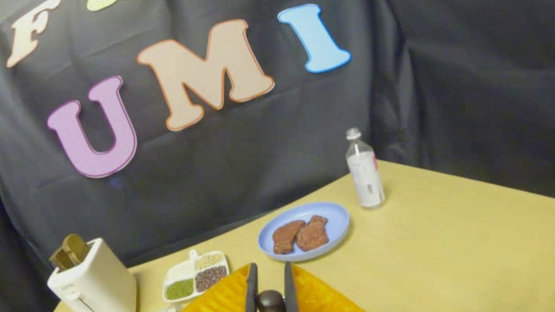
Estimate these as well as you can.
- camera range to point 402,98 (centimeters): 90.5
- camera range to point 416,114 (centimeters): 92.1
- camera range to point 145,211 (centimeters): 69.0
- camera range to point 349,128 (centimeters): 85.0
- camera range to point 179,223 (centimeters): 73.0
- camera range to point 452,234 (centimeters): 35.3
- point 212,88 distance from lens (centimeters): 72.8
